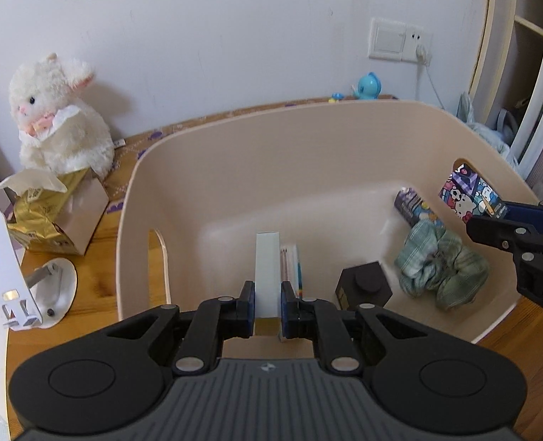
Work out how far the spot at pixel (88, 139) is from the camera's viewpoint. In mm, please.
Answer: It's roughly 314 millimetres from the lens.
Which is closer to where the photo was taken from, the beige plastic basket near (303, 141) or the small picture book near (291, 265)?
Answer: It's the small picture book.
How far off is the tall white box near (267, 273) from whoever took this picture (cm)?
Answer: Close to 14.6 centimetres.
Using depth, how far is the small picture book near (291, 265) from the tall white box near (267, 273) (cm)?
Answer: Best guess: 5.0 centimetres.
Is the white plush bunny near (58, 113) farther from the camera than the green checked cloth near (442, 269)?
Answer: yes
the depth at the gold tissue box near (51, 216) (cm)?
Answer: The gold tissue box near (51, 216) sits about 21.8 centimetres away.
